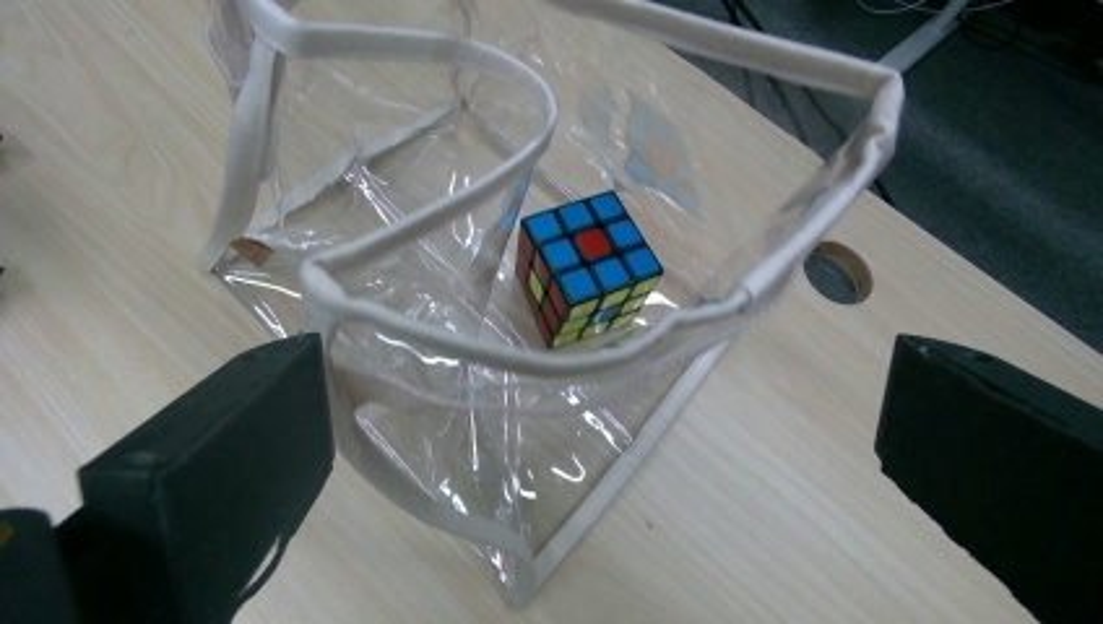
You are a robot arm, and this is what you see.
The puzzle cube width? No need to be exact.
7 cm
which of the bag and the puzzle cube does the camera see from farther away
the bag
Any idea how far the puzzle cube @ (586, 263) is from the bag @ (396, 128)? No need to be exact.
18 cm
